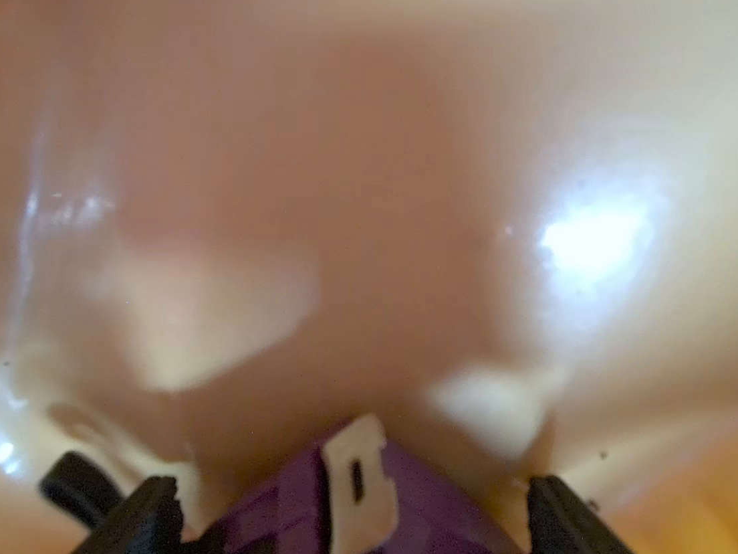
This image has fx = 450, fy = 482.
Q: Is the purple tape measure at <434, 548> positioned less than 4 centimeters from the arm's fingertips? Return JSON.
A: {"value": true}
